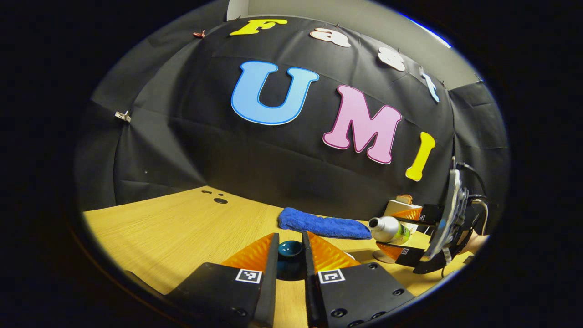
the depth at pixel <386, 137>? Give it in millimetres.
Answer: approx. 604 mm
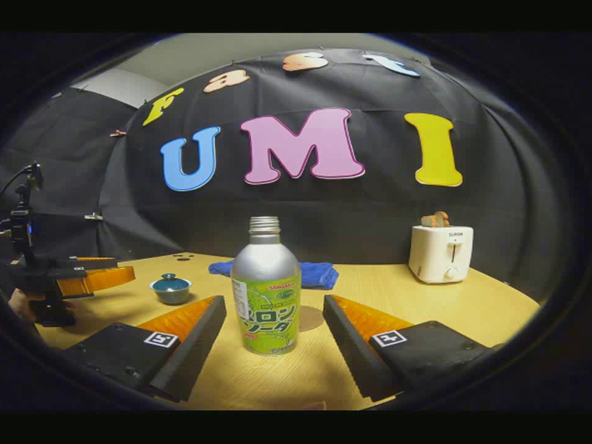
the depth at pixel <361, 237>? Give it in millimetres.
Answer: approx. 557 mm
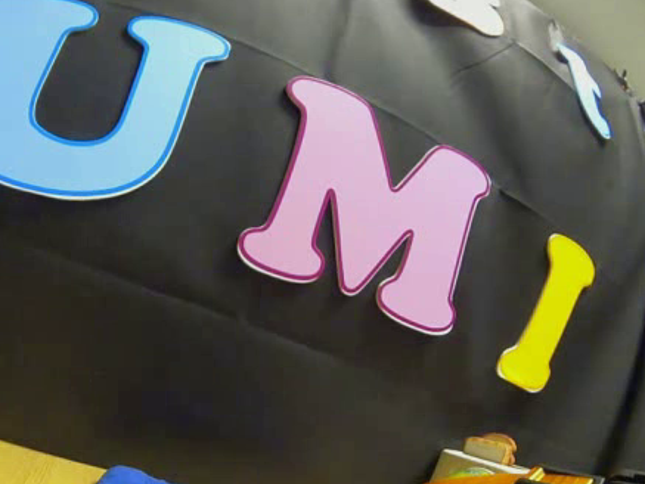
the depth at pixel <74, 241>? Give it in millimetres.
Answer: approx. 529 mm
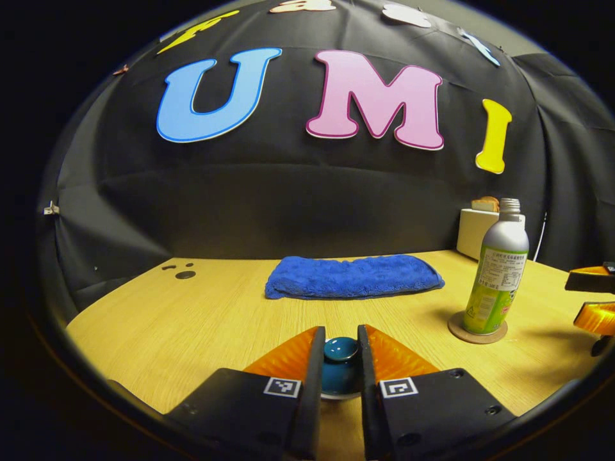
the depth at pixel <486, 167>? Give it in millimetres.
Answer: approx. 452 mm
